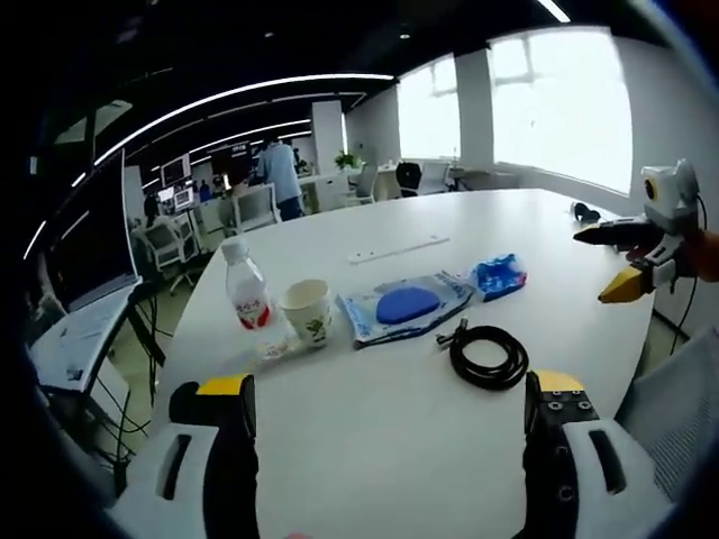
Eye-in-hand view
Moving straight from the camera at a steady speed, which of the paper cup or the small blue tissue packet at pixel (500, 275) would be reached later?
The small blue tissue packet.
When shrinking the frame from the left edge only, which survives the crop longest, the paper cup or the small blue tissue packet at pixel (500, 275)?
The small blue tissue packet.
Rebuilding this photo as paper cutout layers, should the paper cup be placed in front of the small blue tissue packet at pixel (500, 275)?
Yes.
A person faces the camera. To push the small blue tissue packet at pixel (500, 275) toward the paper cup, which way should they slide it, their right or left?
Right.
